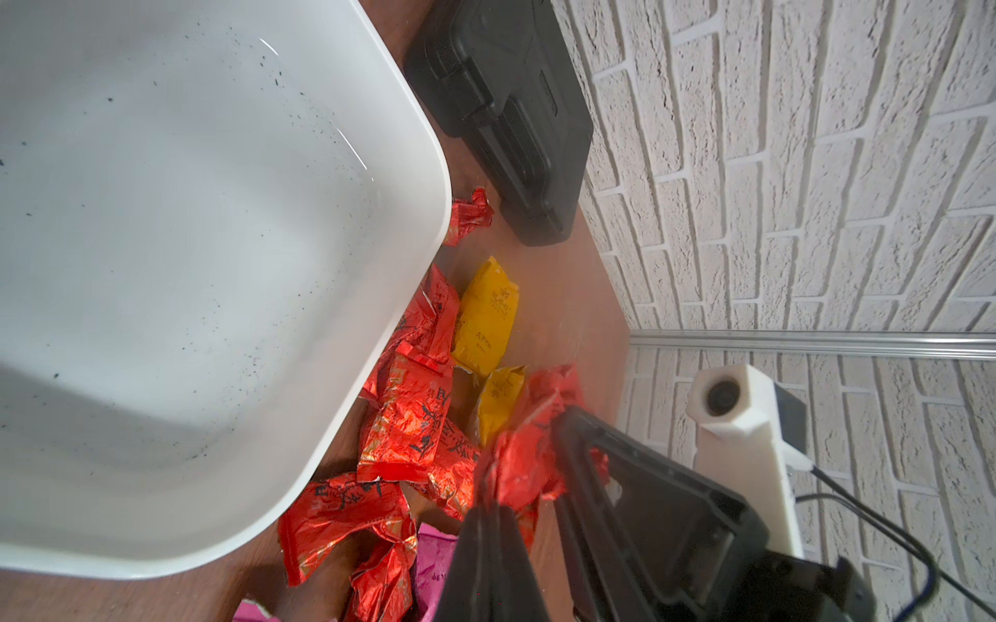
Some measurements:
Q: how wide the red tea bag at 399,439 is, in centimeters? Roughly is fine.
A: ~5 centimeters
Q: Need depth of the red tea bag at 399,439 from the camera. (Unit: centimeters) Roughly is fine.
A: ~26 centimeters
